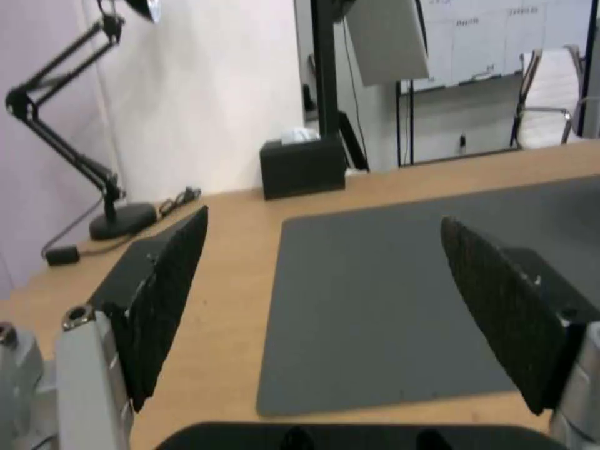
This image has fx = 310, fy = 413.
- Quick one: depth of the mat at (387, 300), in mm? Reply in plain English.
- Somewhere near 355 mm.
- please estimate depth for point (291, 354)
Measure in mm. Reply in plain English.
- The depth is 305 mm.
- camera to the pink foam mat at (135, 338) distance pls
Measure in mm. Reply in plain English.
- I don't see the pink foam mat anywhere in the frame.
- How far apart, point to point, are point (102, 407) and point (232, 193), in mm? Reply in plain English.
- About 804 mm, straight-line.
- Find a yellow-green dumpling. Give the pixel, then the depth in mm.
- I can't tell, because I don't see any yellow-green dumpling.
